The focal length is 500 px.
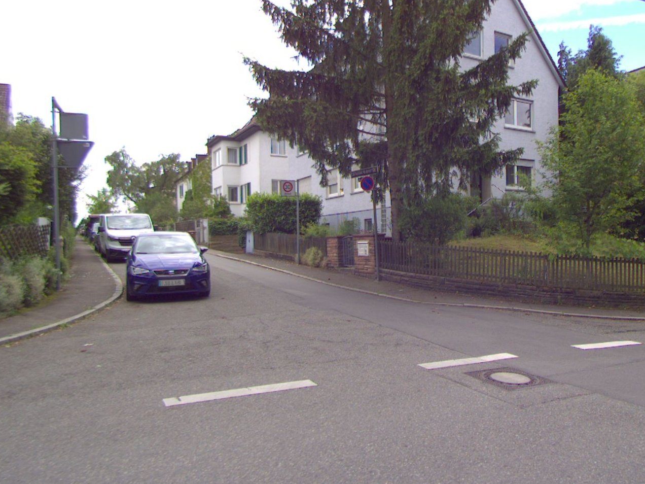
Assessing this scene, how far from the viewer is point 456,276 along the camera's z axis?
12.8m

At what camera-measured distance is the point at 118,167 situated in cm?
6957

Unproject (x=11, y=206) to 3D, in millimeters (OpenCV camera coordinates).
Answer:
(-7003, -771, 12117)

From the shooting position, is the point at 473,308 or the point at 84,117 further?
the point at 84,117

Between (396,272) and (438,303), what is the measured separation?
10.6 ft

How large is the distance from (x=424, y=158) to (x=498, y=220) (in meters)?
6.63

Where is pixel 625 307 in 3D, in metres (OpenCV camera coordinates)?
(7.13, 1.48, 11.10)

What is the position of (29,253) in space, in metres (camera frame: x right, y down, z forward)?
(-5.70, 0.23, 10.43)

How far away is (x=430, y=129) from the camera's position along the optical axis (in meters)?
11.3

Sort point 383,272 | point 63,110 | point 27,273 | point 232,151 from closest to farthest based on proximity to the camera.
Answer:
point 27,273 < point 63,110 < point 383,272 < point 232,151

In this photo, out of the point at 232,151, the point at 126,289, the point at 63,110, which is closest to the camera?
the point at 126,289

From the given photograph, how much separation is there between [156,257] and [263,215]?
481 inches

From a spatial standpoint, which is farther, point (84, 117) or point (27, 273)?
point (84, 117)

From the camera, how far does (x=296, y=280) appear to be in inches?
558

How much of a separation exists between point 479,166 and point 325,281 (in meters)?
6.27

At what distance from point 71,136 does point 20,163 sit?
3.91 ft

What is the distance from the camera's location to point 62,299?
33.5 feet

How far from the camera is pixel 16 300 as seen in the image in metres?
9.72

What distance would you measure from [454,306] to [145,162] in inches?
2417

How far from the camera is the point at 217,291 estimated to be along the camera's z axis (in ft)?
38.4

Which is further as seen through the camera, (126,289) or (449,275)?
(449,275)

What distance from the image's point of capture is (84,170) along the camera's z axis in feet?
55.5

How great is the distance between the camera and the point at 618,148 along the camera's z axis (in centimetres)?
1186
